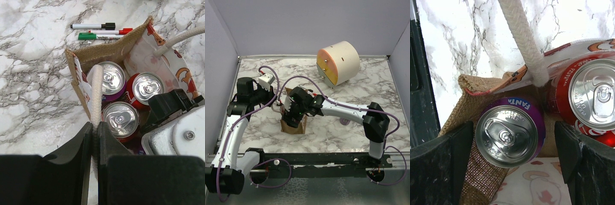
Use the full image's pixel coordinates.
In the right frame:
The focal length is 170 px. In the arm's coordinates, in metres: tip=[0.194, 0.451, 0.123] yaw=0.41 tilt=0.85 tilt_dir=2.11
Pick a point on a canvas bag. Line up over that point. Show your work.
Canvas bag: at (476, 175)
Where the gripper would land: (514, 123)
Error right in the picture ≈ -0.035 m
Error up in the picture ≈ -0.047 m
Picture right, in the arm's axes = (cos(yaw), sin(yaw)) = (cos(0.41), sin(0.41)) = (0.917, 0.399)
Picture up, in the arm's axes = (-sin(yaw), cos(yaw)) = (-0.399, 0.917)
Move = error right * picture right + error up * picture up = -0.035 * (0.917, 0.399) + (-0.047) * (-0.399, 0.917) = (-0.013, -0.057) m
Target = tip + move = (0.194, 0.451) + (-0.013, -0.057) = (0.181, 0.394) m
Length of the move = sqrt((-0.013)^2 + (-0.057)^2) = 0.058 m
Lined up before moving (within 0.02 m)? 0.058 >= 0.02, so no
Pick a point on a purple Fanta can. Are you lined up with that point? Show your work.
Purple Fanta can: at (508, 134)
Where the gripper would land: (514, 123)
Error right in the picture ≈ -0.003 m
Error up in the picture ≈ -0.007 m
Picture right, in the arm's axes = (cos(yaw), sin(yaw)) = (cos(0.41), sin(0.41)) = (0.917, 0.399)
Picture up, in the arm's axes = (-sin(yaw), cos(yaw)) = (-0.399, 0.917)
Move = error right * picture right + error up * picture up = -0.003 * (0.917, 0.399) + (-0.007) * (-0.399, 0.917) = (0.000, -0.008) m
Target = tip + move = (0.194, 0.451) + (0.000, -0.008) = (0.194, 0.443) m
Length of the move = sqrt(0.000^2 + (-0.008)^2) = 0.008 m
Lined up (within 0.02 m)? 0.008 < 0.02, so yes
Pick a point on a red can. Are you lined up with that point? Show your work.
Red can: at (602, 96)
Where the gripper would land: (514, 123)
Error right in the picture ≈ 0.068 m
Error up in the picture ≈ 0.024 m
Picture right, in the arm's axes = (cos(yaw), sin(yaw)) = (cos(0.41), sin(0.41)) = (0.917, 0.399)
Picture up, in the arm's axes = (-sin(yaw), cos(yaw)) = (-0.399, 0.917)
Move = error right * picture right + error up * picture up = 0.068 * (0.917, 0.399) + 0.024 * (-0.399, 0.917) = (0.053, 0.049) m
Target = tip + move = (0.194, 0.451) + (0.053, 0.049) = (0.247, 0.500) m
Length of the move = sqrt(0.053^2 + 0.049^2) = 0.072 m
Lined up (within 0.02 m)? 0.072 >= 0.02, so no
